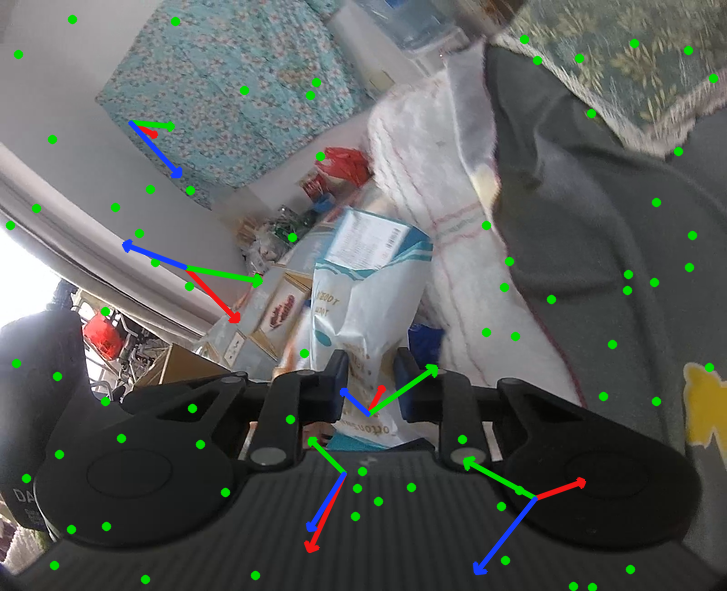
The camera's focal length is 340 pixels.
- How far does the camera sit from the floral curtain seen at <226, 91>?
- 1.45 metres
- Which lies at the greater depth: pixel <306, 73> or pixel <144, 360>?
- pixel <144, 360>
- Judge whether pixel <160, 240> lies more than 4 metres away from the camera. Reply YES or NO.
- NO
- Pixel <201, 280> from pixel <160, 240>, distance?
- 0.35 metres
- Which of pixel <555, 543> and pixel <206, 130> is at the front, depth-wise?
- pixel <555, 543>
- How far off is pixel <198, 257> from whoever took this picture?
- 1.85 metres
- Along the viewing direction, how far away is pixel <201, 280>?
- 1.80 metres
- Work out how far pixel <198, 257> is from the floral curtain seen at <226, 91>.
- 0.98 metres
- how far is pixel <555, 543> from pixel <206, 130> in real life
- 2.05 metres
